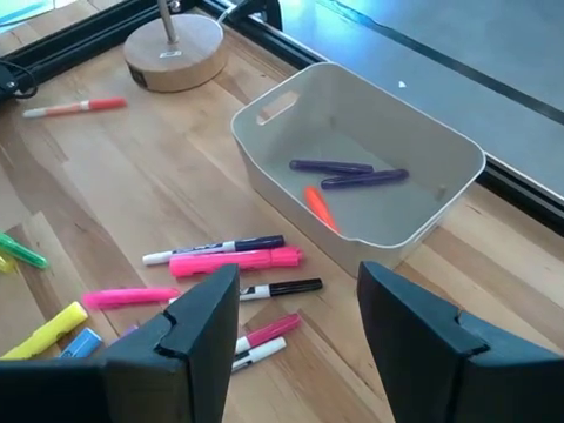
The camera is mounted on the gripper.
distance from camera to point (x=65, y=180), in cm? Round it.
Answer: 43
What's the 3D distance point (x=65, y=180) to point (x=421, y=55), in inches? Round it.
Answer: 77
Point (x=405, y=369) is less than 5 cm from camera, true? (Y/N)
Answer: N
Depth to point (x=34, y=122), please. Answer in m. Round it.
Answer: 0.49
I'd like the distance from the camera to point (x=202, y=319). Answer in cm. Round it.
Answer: 7
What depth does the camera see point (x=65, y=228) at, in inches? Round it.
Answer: 15
